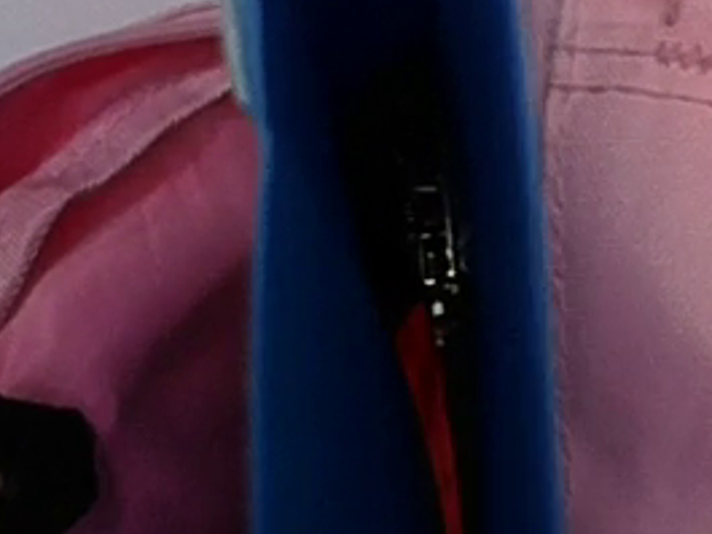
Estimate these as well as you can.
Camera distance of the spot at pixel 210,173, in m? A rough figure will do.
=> I'd estimate 0.15 m.
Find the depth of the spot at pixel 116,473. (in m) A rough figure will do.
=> Close to 0.14 m.
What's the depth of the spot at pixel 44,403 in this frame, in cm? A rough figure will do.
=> It's about 13 cm away.
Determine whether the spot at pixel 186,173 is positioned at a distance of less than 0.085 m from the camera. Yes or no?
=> no
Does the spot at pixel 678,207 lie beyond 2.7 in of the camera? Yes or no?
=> yes
